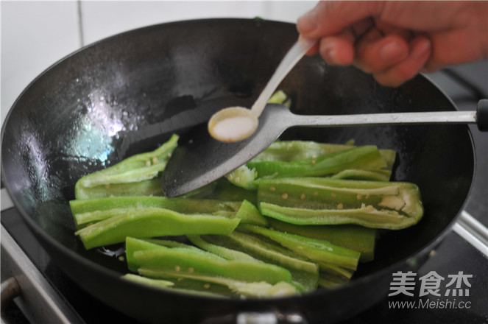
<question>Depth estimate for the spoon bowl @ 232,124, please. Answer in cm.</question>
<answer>49 centimetres or so.</answer>
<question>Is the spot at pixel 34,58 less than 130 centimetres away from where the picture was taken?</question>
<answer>yes</answer>
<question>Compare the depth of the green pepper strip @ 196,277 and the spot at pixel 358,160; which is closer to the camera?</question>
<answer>That's the green pepper strip @ 196,277.</answer>
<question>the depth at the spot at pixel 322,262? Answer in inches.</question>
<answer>About 18 inches.</answer>
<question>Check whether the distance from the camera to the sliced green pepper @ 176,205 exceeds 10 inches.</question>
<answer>yes</answer>
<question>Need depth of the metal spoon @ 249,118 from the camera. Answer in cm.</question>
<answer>Around 50 centimetres.</answer>
